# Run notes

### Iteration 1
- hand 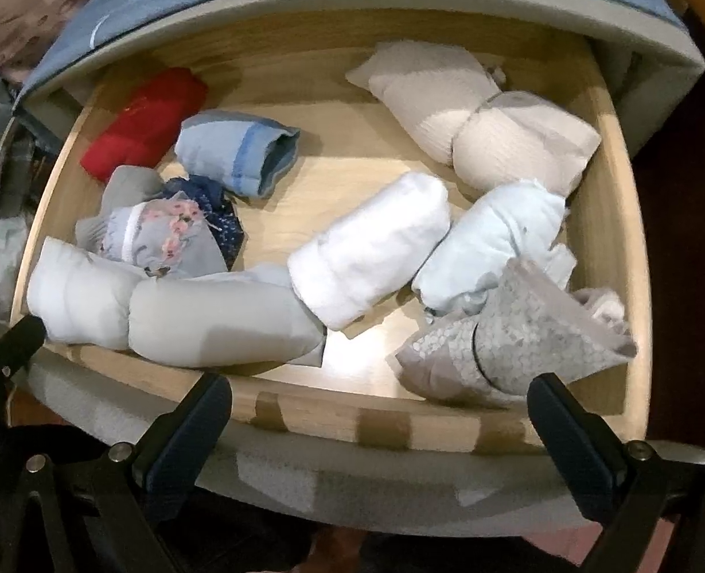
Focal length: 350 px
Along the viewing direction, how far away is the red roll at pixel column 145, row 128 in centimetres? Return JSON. {"estimate_cm": 22.5}
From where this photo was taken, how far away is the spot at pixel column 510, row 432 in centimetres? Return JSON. {"estimate_cm": 12.2}
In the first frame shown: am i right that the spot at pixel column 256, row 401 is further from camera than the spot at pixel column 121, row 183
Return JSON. {"estimate": false}

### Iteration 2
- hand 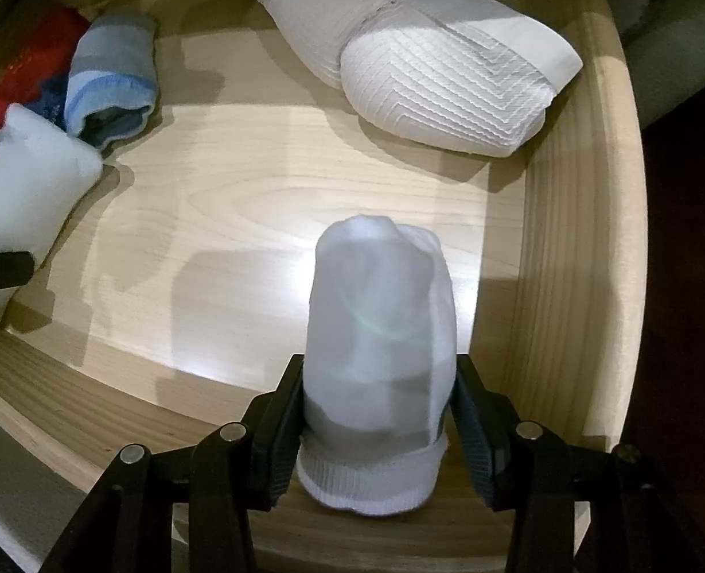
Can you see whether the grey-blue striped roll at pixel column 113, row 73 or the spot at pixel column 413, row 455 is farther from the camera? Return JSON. {"estimate": "grey-blue striped roll at pixel column 113, row 73"}
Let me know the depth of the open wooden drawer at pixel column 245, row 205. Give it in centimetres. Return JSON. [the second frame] {"estimate_cm": 15.7}

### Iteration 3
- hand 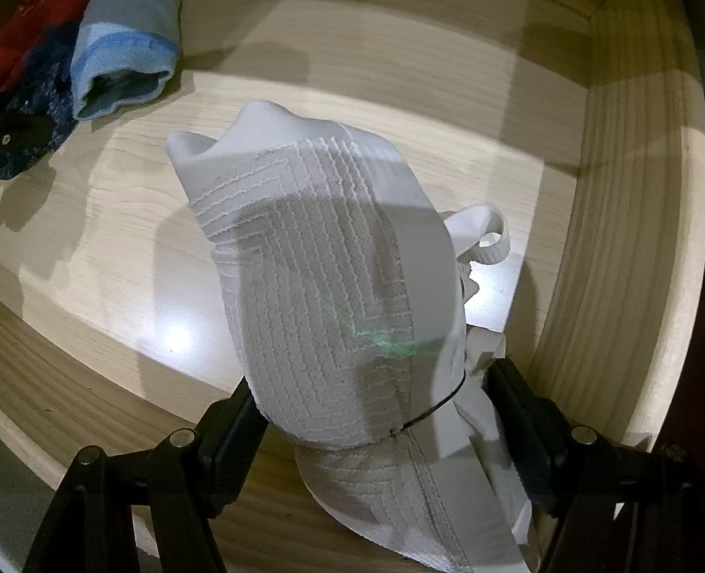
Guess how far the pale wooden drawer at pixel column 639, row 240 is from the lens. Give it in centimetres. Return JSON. {"estimate_cm": 8.4}
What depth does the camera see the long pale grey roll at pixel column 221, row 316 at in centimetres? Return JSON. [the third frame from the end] {"estimate_cm": 16.7}
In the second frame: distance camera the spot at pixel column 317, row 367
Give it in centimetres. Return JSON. {"estimate_cm": 9.7}

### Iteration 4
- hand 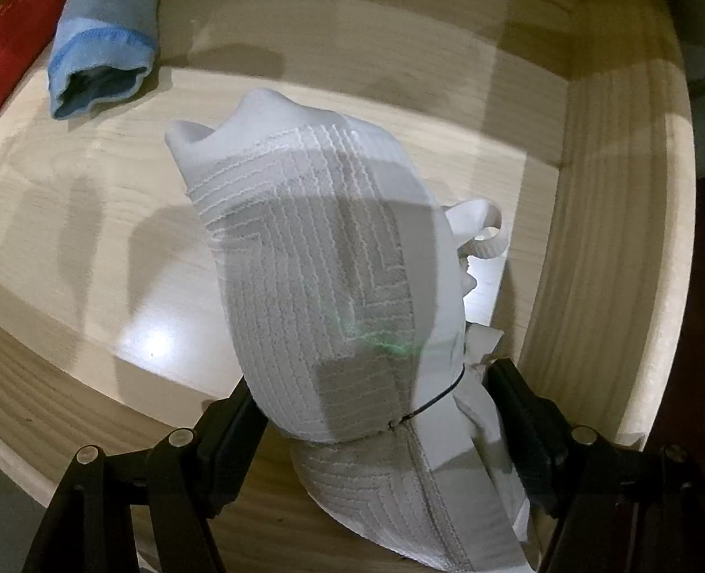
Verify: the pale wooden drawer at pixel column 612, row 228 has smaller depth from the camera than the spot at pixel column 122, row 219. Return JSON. {"estimate": true}
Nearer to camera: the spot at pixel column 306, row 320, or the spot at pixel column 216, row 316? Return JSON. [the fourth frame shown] {"estimate": "spot at pixel column 306, row 320"}
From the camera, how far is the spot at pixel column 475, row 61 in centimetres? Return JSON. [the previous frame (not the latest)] {"estimate_cm": 13.2}
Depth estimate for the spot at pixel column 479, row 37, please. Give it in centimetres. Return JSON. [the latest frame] {"estimate_cm": 13.2}
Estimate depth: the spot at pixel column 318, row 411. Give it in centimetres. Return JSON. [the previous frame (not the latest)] {"estimate_cm": 8.0}
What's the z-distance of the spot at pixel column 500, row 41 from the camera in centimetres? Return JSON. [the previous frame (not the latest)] {"estimate_cm": 13.1}
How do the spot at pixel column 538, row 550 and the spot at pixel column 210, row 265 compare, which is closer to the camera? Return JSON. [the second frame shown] {"estimate": "spot at pixel column 538, row 550"}
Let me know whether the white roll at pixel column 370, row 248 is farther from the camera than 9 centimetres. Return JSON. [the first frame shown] {"estimate": true}
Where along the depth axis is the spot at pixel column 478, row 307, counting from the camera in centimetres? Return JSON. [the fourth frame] {"estimate_cm": 13.6}
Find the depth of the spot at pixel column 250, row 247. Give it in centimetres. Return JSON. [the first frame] {"estimate_cm": 22.6}
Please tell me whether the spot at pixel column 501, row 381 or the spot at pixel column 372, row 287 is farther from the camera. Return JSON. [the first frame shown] {"estimate": "spot at pixel column 372, row 287"}
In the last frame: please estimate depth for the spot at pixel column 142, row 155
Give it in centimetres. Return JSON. {"estimate_cm": 13.2}
